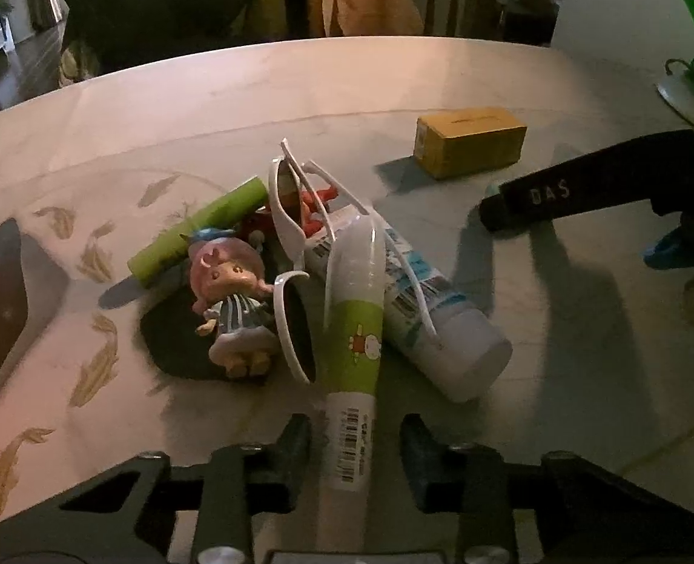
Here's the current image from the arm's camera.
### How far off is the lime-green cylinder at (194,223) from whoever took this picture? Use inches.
Around 8.3 inches.

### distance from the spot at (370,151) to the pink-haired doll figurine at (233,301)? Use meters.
Around 0.160 meters.

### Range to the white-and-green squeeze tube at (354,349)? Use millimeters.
Around 159 millimeters.

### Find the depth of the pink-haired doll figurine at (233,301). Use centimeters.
Around 18.1 centimeters.

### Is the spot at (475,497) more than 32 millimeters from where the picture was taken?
Yep.

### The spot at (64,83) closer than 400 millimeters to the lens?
Nope.

